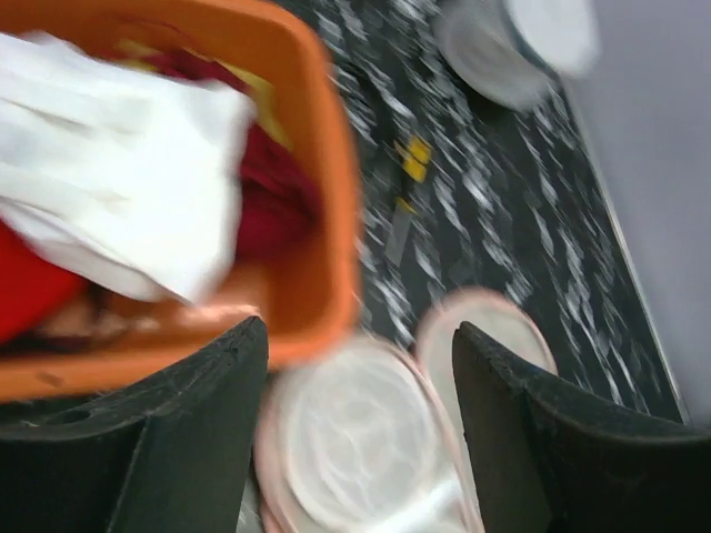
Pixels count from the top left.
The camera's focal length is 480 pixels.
Question: Please report the distance between the lens and the bin at (331,222). Use m. Roughly is fine.
Answer: Close to 0.36 meters.

Question: From where this photo was taken, how far away is the garment at (93,178), in m? Roughly is fine.
Answer: I'd estimate 0.30 meters.

Question: How far does the camera sit from point (222,412), in m? Roughly is fine.
Answer: 0.10 meters, roughly.

Question: what depth is the bag at (360,428) at
Use m. Roughly is fine.
Answer: Around 0.43 meters.

Question: How far is it from the bin at (331,222) over to the garment at (93,178), in m? Roughly is fine.
Answer: They're about 0.16 meters apart.

Question: Based on this photo, what's the distance between the bag at (360,428) and point (222,412), in m? Roughly is fine.
Answer: Straight line: 0.35 meters.

